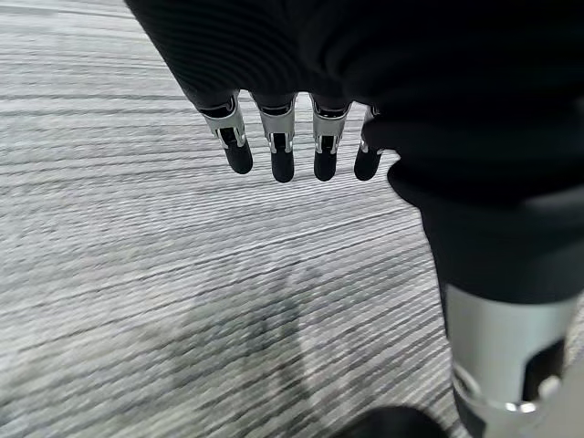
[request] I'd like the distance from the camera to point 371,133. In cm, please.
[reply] 7.8
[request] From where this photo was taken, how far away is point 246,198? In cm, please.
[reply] 29.7
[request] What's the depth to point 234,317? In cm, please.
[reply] 21.2
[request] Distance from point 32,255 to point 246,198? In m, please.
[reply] 0.172
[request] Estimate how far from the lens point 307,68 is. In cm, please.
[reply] 7.6
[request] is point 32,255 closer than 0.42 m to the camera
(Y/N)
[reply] Y
